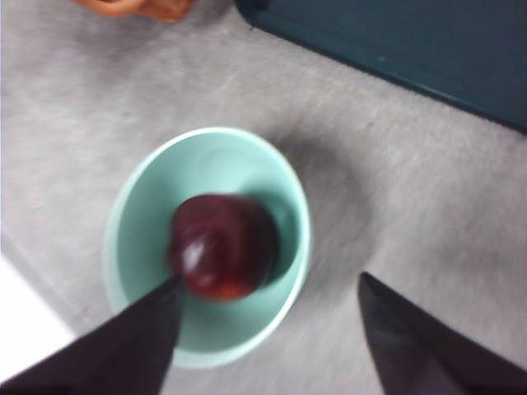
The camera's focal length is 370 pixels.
Moving the teal bowl @ column 209, row 160 over to the dark tray @ column 456, row 51 requires a horizontal shift in the frame to the right.
With respect to the plum, the fingertips show up on the right side of the frame.
Sliding the teal bowl @ column 209, row 160 over to the dark tray @ column 456, row 51 would move it in the image in this vertical direction: up.
